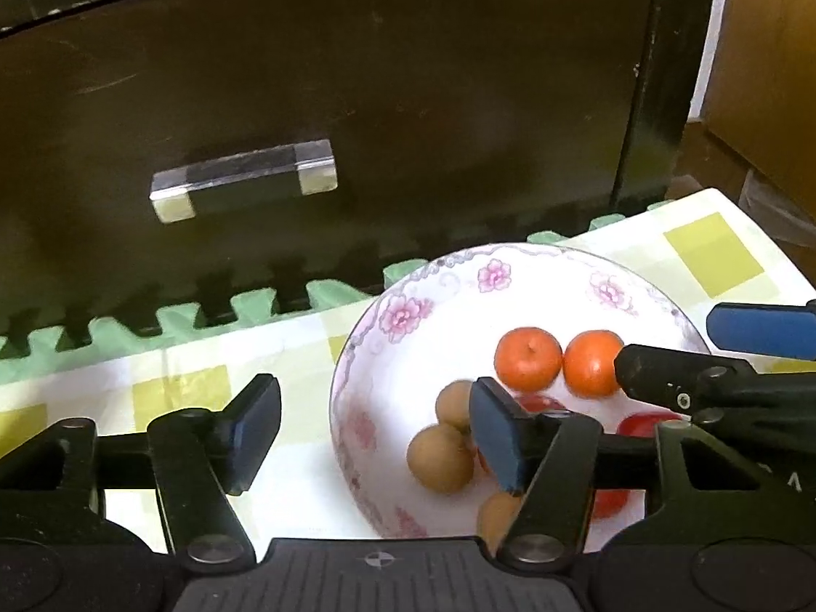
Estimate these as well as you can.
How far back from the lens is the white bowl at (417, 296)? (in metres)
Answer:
roughly 0.275 metres
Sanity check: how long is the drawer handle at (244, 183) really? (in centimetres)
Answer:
roughly 9.1 centimetres
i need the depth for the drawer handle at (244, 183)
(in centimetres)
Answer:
roughly 25.0 centimetres
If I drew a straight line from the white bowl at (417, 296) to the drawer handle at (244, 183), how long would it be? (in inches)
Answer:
roughly 4.0 inches
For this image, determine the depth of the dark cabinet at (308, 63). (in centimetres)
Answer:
roughly 23.5 centimetres
